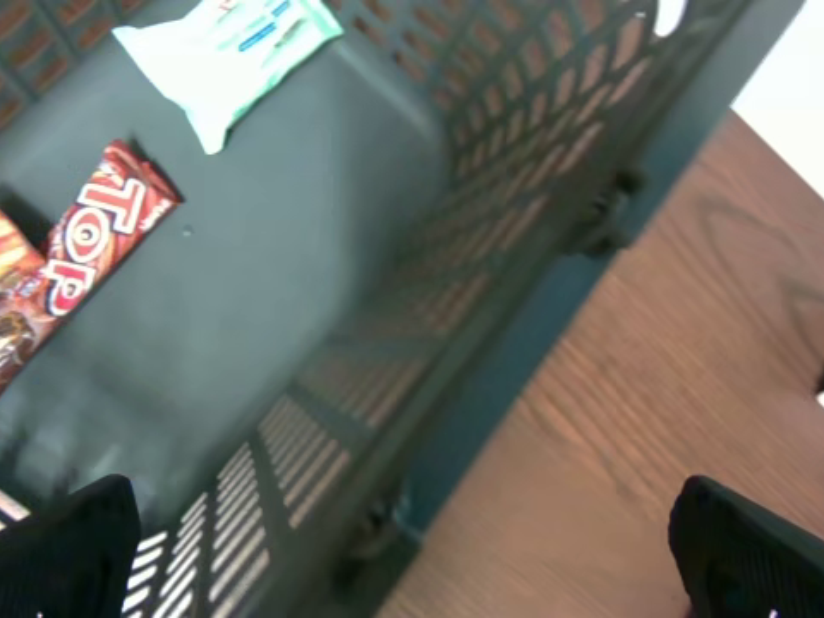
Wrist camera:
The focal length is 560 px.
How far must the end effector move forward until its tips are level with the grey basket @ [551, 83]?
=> 228 millimetres
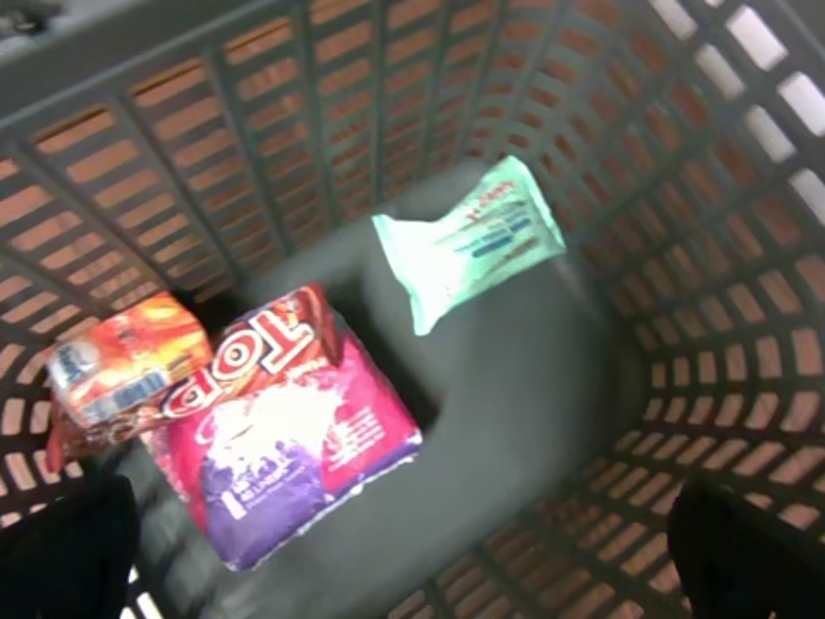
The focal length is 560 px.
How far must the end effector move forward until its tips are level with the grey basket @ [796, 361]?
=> 165 millimetres
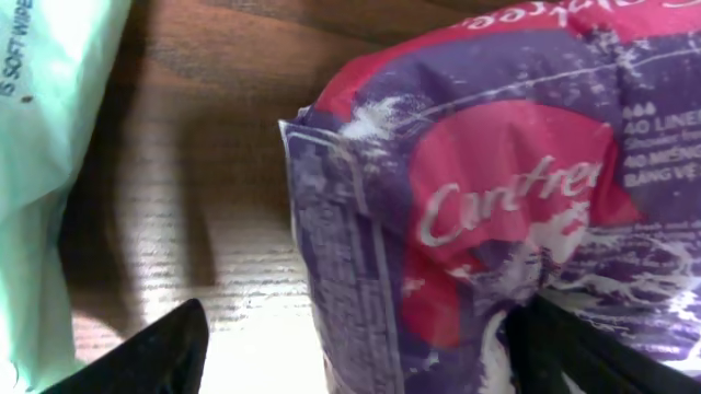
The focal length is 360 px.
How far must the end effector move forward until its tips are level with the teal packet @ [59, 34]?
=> 6 millimetres
